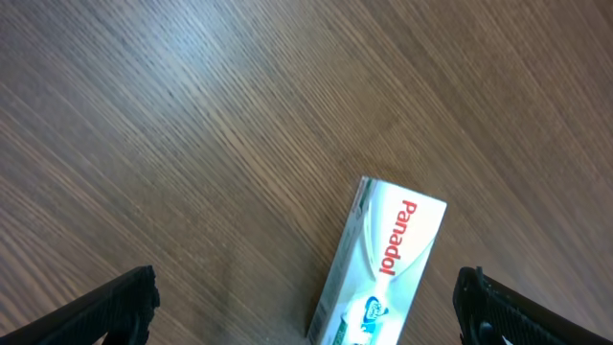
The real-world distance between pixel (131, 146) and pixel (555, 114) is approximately 29.7 centimeters.
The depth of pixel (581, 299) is 25.2 centimeters.
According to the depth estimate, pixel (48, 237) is 17.8 centimeters from the camera.
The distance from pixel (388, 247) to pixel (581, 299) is 19.4 centimeters.
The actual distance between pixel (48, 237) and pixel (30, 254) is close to 1.4 centimeters.
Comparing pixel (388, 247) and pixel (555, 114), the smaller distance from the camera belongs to pixel (388, 247).
